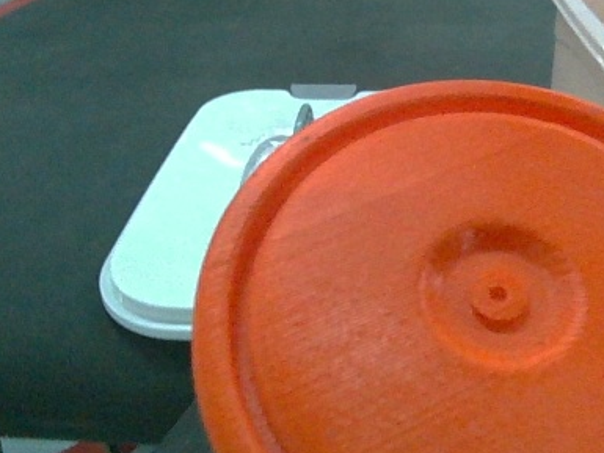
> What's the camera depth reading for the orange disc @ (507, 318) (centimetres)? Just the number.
6.5
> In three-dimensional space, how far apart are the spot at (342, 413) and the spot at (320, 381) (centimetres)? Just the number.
0.4
